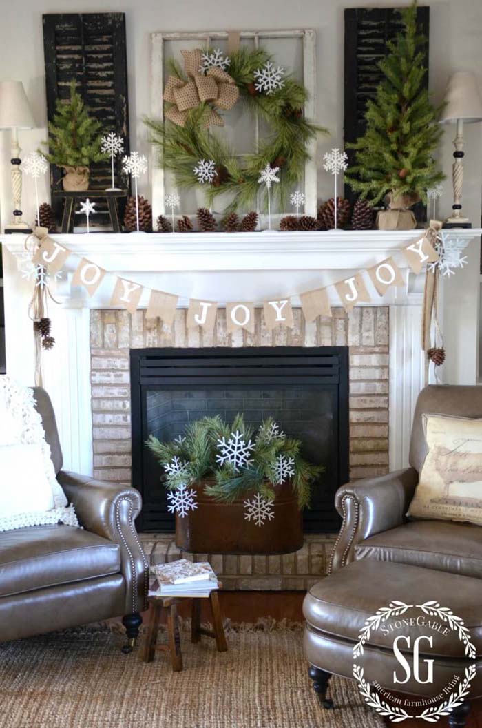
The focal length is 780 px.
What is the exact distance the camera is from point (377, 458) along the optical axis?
3598 mm

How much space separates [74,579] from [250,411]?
1.33 m

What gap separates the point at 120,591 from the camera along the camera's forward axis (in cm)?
264

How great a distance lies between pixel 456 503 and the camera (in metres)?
2.76

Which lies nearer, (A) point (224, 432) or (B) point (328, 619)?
(B) point (328, 619)

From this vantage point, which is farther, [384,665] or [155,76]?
[155,76]

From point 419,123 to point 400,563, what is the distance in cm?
176

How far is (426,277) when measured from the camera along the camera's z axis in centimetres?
335

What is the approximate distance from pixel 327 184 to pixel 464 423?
125cm

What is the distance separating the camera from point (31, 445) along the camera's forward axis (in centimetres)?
292

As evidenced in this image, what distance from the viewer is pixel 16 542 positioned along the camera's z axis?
100 inches

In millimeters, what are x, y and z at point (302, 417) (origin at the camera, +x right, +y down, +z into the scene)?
(286, 246, 3639)

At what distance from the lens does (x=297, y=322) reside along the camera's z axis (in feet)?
11.7

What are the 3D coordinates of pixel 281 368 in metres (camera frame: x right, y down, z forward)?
(0.19, 0.02, 3.57)

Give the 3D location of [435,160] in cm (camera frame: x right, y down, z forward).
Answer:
(83, -87, 333)

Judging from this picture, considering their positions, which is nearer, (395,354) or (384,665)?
(384,665)

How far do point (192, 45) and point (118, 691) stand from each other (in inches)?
102

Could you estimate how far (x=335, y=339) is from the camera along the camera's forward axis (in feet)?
11.7

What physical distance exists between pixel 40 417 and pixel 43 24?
5.67ft

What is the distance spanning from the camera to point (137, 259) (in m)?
3.39

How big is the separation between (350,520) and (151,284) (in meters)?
1.45
